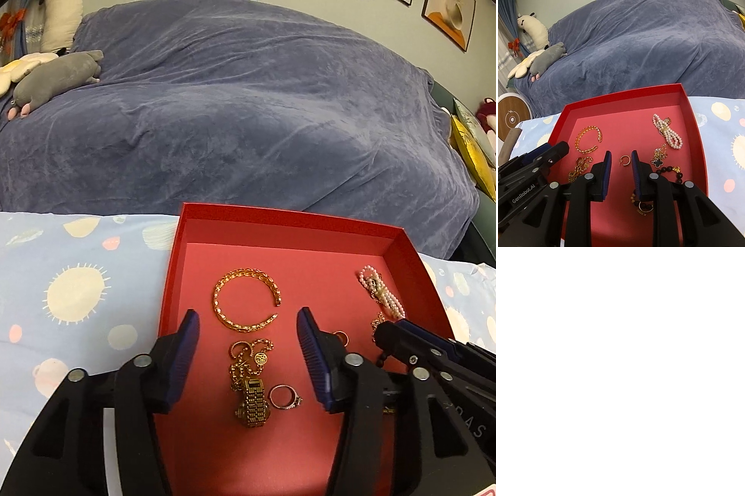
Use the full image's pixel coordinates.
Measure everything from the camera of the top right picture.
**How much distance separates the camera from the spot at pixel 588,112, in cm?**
around 24.6 centimeters

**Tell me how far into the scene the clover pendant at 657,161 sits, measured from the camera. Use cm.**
around 15.2 centimeters

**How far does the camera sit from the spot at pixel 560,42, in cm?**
around 86.7 centimeters

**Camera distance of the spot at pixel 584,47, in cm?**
around 83.0 centimeters

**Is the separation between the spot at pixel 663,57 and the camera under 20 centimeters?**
no

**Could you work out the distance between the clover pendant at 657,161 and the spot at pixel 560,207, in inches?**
around 5.2 inches

